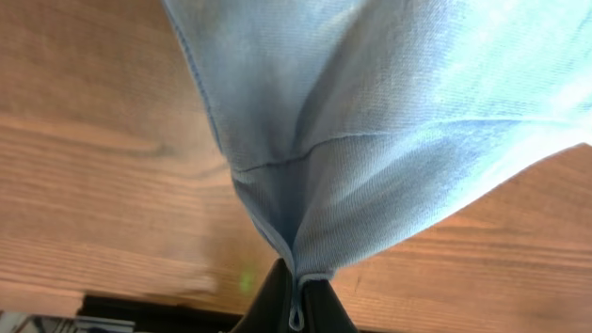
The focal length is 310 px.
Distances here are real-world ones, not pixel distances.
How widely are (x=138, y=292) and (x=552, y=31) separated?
1.162 ft

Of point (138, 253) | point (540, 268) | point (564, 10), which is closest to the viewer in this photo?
point (564, 10)

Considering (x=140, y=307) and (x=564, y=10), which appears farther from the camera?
(x=140, y=307)

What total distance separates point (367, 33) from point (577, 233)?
248 mm

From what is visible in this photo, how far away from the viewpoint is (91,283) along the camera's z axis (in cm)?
27.4

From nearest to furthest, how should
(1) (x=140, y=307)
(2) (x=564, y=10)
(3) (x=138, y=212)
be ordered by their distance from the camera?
(2) (x=564, y=10)
(3) (x=138, y=212)
(1) (x=140, y=307)

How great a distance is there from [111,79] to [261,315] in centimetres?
14.3

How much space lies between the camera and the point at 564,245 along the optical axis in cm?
25.0

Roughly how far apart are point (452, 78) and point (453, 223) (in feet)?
0.413

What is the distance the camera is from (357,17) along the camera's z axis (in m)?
0.129

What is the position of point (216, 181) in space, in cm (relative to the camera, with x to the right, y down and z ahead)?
(-5.1, 0.9, 19.6)

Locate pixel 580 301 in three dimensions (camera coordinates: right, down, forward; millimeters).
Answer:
(299, 142, 316)

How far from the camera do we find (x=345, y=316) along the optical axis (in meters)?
0.061

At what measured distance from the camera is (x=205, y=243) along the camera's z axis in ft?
0.780

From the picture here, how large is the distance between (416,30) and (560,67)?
8.6 centimetres

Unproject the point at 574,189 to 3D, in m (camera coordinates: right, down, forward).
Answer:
(0.192, 0.016, 0.207)

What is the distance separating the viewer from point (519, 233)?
0.238m

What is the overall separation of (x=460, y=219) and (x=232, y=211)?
0.551 ft

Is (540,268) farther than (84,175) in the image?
Yes

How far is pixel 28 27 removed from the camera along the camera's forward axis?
5.29 inches

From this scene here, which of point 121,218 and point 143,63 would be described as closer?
point 143,63

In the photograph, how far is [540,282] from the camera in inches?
11.39

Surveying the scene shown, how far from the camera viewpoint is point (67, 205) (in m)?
0.208
